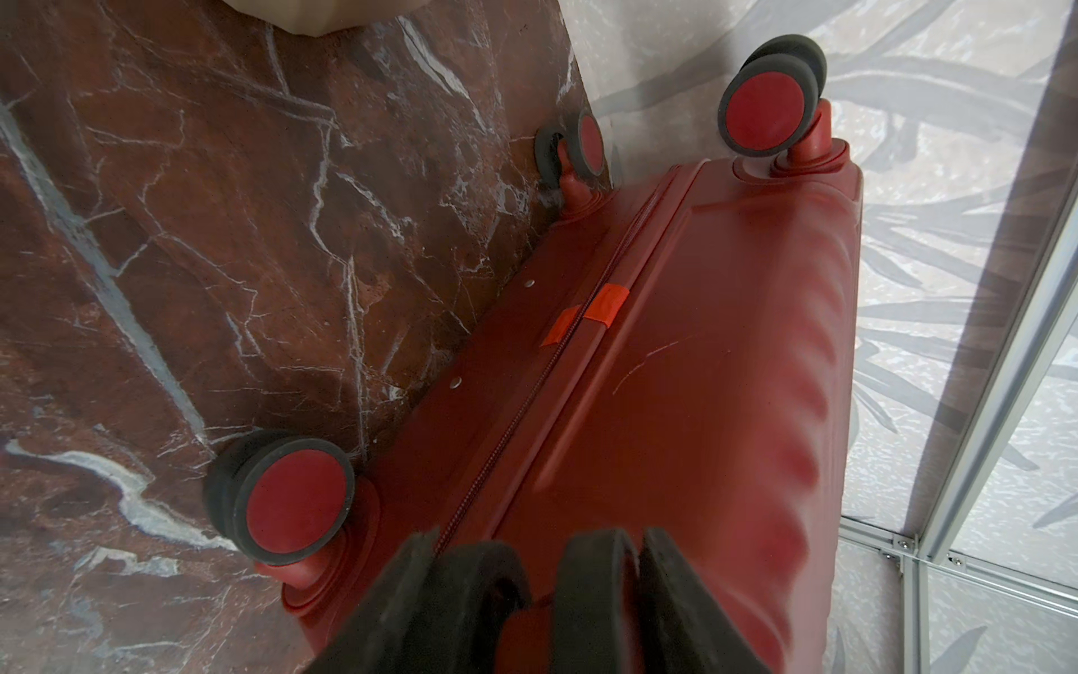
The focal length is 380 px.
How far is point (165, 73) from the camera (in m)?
0.172
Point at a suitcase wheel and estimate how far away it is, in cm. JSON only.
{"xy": [278, 490], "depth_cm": 17.2}
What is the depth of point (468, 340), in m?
0.310
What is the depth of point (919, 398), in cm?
49.8
